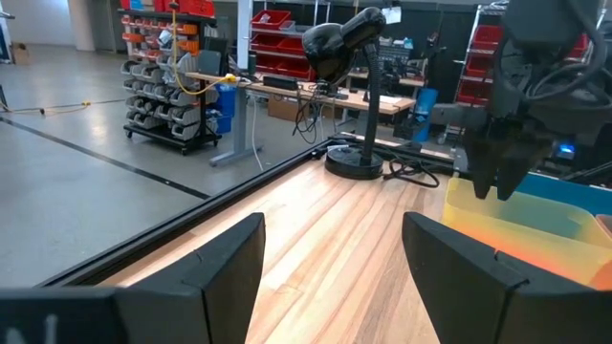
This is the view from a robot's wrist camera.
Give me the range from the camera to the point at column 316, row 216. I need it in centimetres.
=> It's 47.9 cm away.
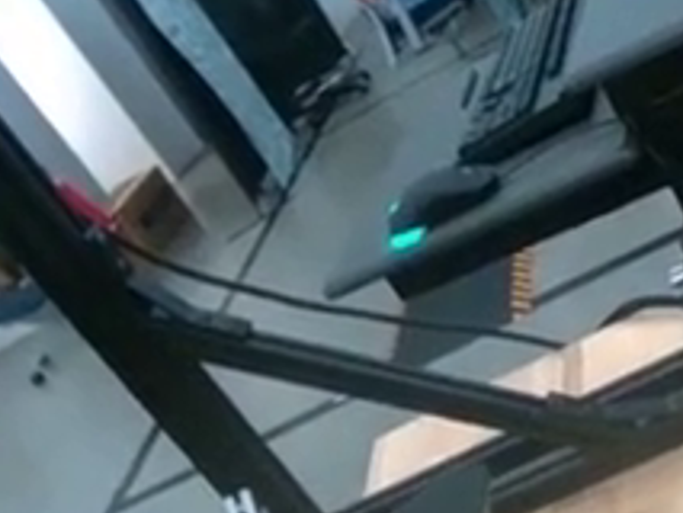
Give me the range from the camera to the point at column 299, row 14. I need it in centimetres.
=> It's 603.9 cm away.
